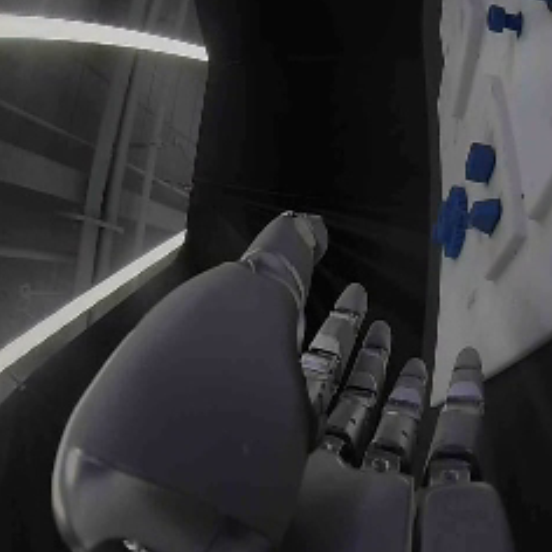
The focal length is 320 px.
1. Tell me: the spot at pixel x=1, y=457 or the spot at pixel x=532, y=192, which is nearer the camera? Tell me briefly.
It's the spot at pixel x=532, y=192.
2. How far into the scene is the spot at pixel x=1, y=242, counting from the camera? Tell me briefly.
Roughly 172.8 cm from the viewpoint.
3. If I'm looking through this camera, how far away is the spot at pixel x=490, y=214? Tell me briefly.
Somewhere near 15.6 cm.
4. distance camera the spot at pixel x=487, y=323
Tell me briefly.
It's about 17.5 cm away.
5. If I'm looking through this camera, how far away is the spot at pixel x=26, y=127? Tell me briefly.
That's 174.0 cm.
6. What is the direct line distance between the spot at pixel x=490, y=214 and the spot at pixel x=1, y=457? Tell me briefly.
Just about 104.7 cm.
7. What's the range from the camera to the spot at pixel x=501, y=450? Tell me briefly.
Estimated at 13.3 cm.
